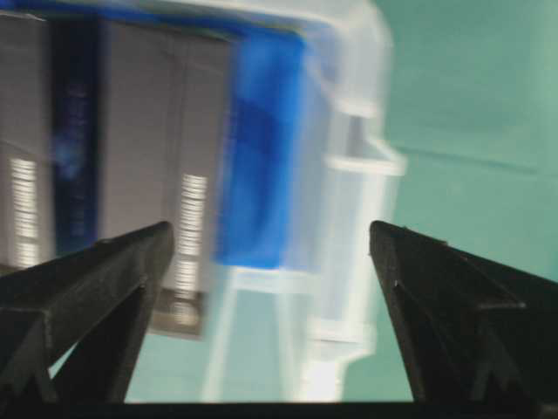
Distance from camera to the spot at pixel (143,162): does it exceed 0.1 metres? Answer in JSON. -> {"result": true}
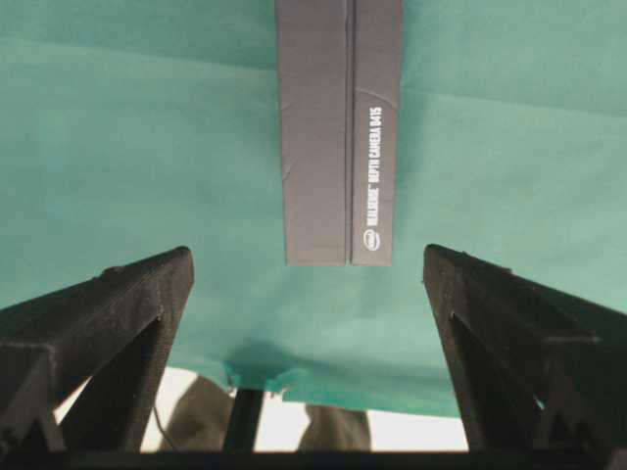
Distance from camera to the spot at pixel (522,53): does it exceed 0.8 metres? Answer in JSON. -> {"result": false}
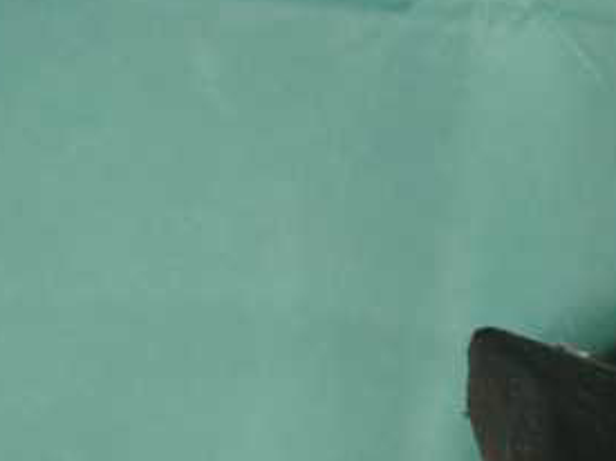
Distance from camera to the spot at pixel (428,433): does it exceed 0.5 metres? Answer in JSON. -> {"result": false}
